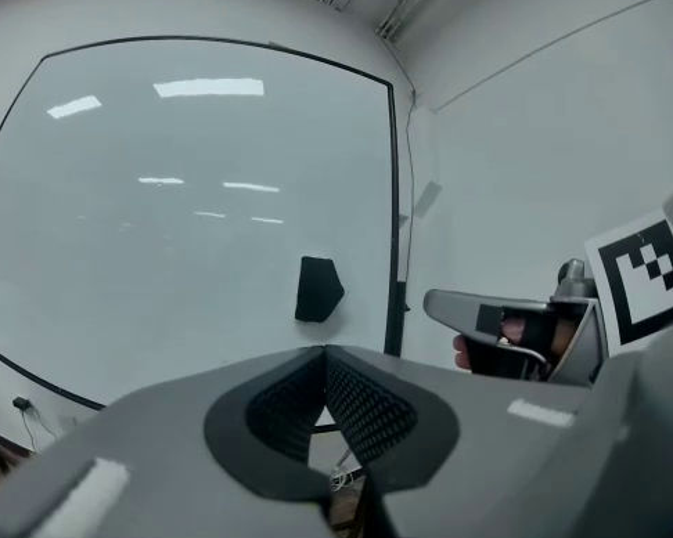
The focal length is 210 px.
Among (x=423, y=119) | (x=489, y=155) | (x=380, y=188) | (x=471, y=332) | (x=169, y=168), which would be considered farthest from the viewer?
(x=423, y=119)

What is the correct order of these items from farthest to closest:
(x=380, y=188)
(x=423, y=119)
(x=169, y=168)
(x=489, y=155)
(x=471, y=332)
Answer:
(x=423, y=119), (x=489, y=155), (x=380, y=188), (x=169, y=168), (x=471, y=332)

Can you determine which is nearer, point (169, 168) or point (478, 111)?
point (169, 168)

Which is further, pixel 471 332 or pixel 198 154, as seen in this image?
pixel 198 154

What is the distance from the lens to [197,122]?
298 mm

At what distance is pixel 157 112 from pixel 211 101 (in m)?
0.115

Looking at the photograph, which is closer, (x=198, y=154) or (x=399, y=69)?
(x=198, y=154)

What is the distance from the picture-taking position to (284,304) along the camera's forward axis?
0.357m

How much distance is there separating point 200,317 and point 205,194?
0.211 meters

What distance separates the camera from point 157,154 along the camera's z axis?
274 mm

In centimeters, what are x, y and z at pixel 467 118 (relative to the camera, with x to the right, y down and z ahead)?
(68.7, -76.1, 81.7)

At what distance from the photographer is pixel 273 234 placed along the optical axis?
35.3cm

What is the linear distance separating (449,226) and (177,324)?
1.075m

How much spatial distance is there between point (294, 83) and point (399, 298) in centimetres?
54.9

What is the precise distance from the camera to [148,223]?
0.275m

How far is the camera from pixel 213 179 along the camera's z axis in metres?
0.315

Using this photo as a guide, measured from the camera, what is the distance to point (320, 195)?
0.387 m

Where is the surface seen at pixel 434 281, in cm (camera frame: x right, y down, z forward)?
(48.2, 6.7, 98.8)

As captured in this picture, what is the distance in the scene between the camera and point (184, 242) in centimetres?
29.8

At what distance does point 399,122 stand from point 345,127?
87.4 centimetres

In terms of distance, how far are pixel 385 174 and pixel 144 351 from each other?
1.951 ft

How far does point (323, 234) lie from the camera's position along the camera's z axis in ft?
1.271

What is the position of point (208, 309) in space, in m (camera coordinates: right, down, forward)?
(-0.210, 0.070, 0.311)
